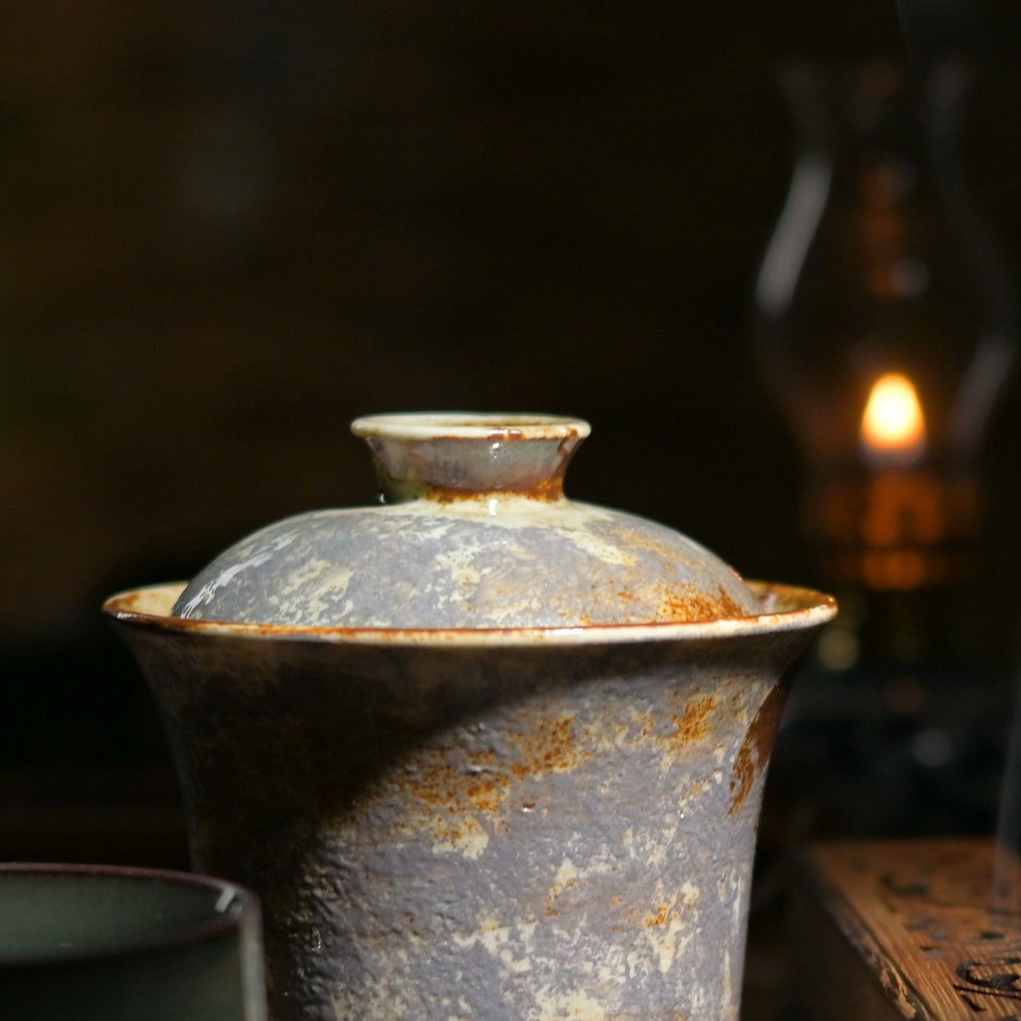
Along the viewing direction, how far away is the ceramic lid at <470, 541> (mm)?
390 mm.
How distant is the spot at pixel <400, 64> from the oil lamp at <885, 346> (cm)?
16.9 cm.
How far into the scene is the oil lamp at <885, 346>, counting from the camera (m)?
0.704 m.
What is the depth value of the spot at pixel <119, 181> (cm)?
78.8 cm.
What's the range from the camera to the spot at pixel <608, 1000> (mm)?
394 mm.
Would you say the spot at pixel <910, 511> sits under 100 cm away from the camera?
Yep.
